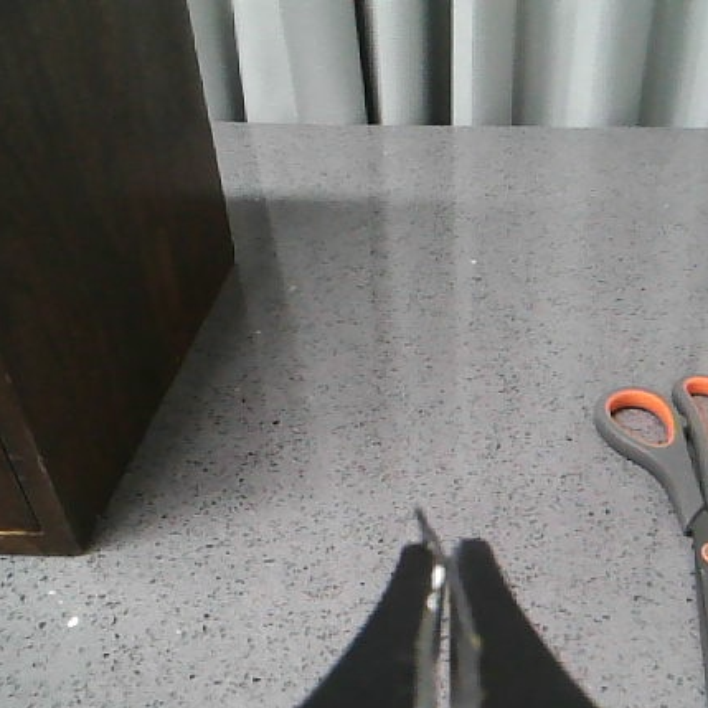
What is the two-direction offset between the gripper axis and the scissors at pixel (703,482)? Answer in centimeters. 11.4 cm right, then 9.9 cm down.
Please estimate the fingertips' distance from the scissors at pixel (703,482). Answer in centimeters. Approx. 26.7 cm.
